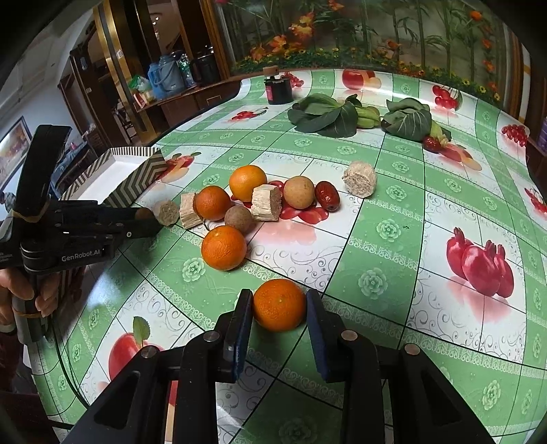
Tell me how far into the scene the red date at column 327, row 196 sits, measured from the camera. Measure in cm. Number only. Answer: 15.8
